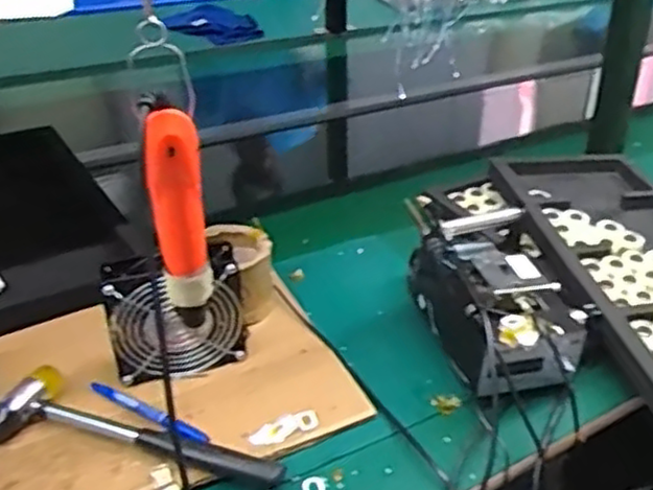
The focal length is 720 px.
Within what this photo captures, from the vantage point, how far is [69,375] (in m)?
0.73

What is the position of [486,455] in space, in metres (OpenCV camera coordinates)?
(0.143, 0.184, 0.622)

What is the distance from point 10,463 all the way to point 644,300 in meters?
0.60

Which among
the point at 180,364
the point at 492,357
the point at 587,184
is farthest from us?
the point at 587,184

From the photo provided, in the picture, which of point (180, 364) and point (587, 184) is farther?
point (587, 184)

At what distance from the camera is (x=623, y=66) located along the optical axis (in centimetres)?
95.4

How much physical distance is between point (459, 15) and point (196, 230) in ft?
4.74

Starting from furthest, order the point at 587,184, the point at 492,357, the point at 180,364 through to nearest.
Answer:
the point at 587,184, the point at 180,364, the point at 492,357

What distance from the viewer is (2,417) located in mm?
651

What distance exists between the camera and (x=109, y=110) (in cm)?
142.8

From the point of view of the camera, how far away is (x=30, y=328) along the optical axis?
2.572ft

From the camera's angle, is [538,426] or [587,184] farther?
[587,184]

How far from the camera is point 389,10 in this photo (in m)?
1.80

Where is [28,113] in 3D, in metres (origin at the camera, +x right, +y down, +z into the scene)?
(-0.534, -0.245, 1.401)

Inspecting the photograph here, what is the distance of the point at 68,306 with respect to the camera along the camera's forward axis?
79.2 cm

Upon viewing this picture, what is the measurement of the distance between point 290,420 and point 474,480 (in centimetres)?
16.8

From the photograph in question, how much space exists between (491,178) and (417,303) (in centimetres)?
26.8

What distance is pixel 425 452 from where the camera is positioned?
0.65 m

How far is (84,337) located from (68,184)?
27.7 centimetres

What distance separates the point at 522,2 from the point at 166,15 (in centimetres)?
91.5

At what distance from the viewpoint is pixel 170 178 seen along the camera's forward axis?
536 millimetres

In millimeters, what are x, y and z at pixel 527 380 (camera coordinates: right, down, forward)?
(191, 128, 661)
